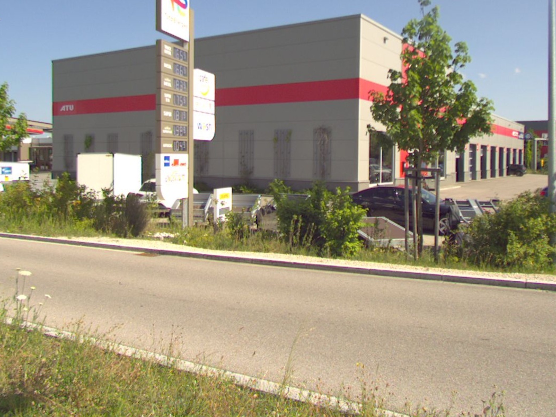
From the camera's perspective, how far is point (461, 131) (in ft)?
34.7

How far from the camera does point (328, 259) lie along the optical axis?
11825 mm

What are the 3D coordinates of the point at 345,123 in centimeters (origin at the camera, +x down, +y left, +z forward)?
(-417, -337, 2643)

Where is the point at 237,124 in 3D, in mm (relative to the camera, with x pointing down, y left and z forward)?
(-4665, 2314, 29987)

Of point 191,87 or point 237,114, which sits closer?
point 191,87

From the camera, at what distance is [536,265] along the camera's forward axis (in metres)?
8.43

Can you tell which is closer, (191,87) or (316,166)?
(191,87)

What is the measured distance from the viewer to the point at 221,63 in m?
30.3

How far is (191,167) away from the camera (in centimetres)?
1381

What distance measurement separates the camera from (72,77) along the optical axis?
123ft

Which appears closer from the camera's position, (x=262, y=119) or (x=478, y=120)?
(x=478, y=120)

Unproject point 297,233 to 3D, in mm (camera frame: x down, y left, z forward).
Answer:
(548, -454, 12287)

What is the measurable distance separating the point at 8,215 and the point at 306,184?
51.0 feet

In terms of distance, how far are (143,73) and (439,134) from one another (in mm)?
26503

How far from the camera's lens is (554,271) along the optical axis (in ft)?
29.3

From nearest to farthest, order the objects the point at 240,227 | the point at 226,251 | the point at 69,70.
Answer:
the point at 226,251 → the point at 240,227 → the point at 69,70

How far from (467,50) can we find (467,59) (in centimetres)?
17

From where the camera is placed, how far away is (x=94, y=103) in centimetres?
3653

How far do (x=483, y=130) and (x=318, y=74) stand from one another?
17.6 m

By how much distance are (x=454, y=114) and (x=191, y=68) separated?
670cm

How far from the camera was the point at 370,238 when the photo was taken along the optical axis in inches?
466

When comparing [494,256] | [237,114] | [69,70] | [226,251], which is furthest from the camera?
[69,70]

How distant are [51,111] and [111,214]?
28986 mm
